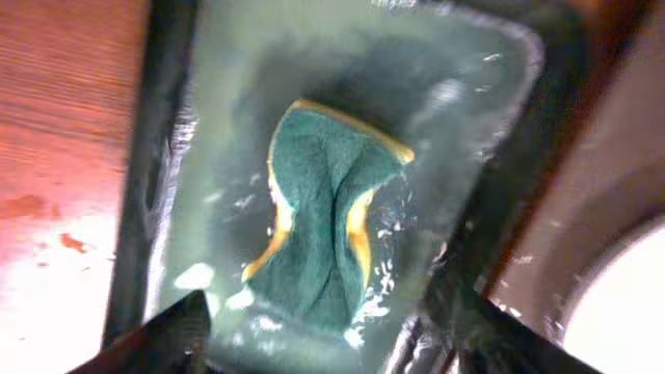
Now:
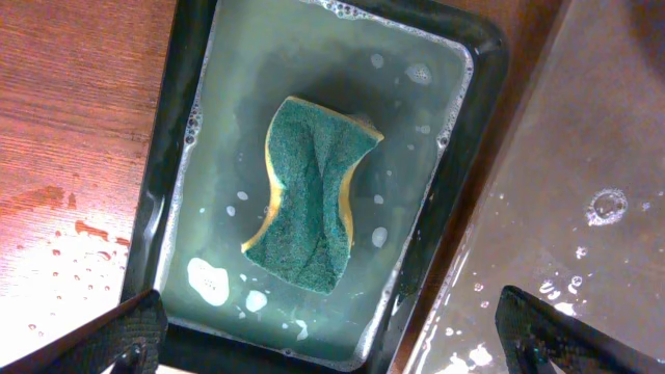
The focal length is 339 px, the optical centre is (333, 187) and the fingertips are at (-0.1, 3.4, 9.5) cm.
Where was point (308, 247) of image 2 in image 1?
[318, 281]
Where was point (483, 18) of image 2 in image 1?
out of view
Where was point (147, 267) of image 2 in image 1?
[134, 290]
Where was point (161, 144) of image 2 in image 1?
[144, 155]
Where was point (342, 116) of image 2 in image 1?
[361, 128]
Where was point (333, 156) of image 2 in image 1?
[348, 177]
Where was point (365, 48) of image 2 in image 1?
[394, 36]
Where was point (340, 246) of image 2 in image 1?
[353, 280]
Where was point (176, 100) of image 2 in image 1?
[158, 103]
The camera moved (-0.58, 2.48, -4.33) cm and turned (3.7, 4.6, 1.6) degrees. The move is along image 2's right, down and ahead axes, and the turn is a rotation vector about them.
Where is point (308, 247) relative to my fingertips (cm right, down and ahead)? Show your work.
Same point in image 1: (318, 281)
Lens distortion: small
Without the rotation = (318, 281) rotated by (-3.7, -4.6, -1.6) degrees = (293, 307)
Shift in y = 307 - 247 = 60 px
Pixels from centre = 307 - 187 = 120 px
Depth = (focal length * move down - pixels from centre * move ahead) / shift = (339 * 2.48 - 120 * (-4.33)) / 60 = (840.72 - (-519.6)) / 60 = 1360.32 / 60 = 22.7 cm
Right of the camera = (x - centre x) * depth / focal length = (308 - 333) * 22.7 / 339 = -1.7 cm
Down from the camera = (y - centre y) * depth / focal length = (247 - 187) * 22.7 / 339 = 4.0 cm
From the fingertips = (right, down, depth) - fingertips = (-1.7, 4.0, 22.7) - (-0.1, 3.4, 9.5) = (-1.6, 0.6, 13.2) cm
Would closing now pinch that exact spot? no
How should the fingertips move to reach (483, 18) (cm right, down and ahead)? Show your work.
Same point in image 1: out of view, so can't triangulate
Estimated depth ≈ 22.1 cm
Right of the camera ≈ 9.9 cm
Down from the camera ≈ -11.2 cm
From the fingertips = (right, down, depth) - fingertips = (9.9, -11.2, 22.1) - (-0.1, 3.4, 9.5) = (10.0, -14.6, 12.6) cm
Would closing now pinch that exact spot? no
